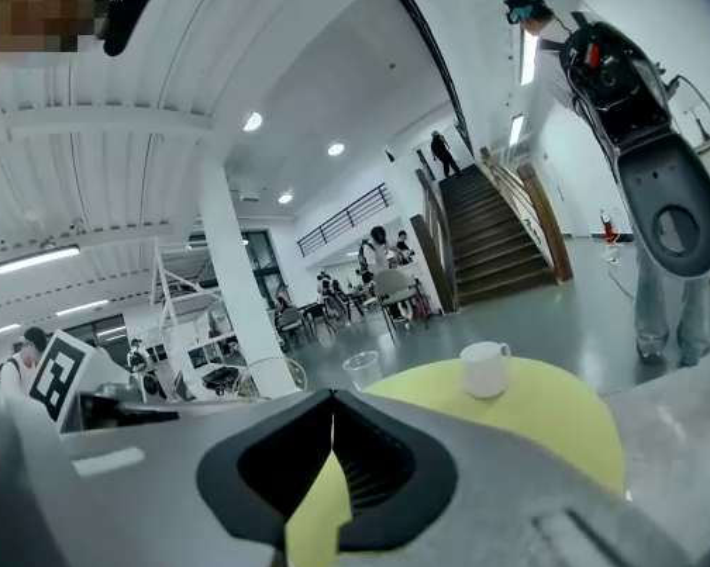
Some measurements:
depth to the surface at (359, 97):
466 centimetres
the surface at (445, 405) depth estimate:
40 centimetres
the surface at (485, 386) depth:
36 centimetres
